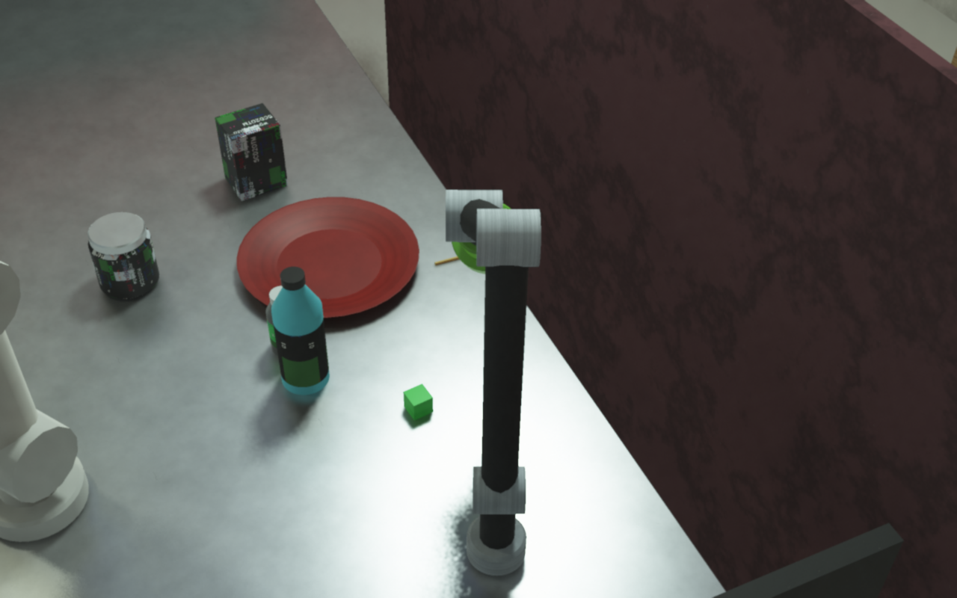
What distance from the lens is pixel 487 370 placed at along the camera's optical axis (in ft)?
3.755

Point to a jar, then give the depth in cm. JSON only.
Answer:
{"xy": [122, 255], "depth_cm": 158.9}

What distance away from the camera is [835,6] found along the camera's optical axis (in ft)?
4.061

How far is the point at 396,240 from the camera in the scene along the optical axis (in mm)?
1726

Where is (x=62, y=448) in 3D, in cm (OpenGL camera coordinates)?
(-47.3, -17.1, -131.6)

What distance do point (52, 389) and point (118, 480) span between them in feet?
0.623

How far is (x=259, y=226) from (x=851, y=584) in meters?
1.039

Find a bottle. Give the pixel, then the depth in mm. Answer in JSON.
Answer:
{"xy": [300, 335], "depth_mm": 1443}

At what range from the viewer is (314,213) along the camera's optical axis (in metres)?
1.768

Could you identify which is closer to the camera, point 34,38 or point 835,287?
point 835,287

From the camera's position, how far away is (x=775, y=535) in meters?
1.680

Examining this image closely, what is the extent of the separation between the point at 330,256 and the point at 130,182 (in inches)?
14.93

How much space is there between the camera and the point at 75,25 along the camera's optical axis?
2.178 meters

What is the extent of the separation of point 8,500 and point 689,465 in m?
1.038

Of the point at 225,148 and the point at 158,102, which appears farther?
the point at 158,102

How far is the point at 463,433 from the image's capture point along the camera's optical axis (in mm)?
1477

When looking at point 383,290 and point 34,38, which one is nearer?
point 383,290

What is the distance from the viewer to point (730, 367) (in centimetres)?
166.3

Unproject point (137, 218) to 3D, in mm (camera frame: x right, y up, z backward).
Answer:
(-477, 113, -1620)
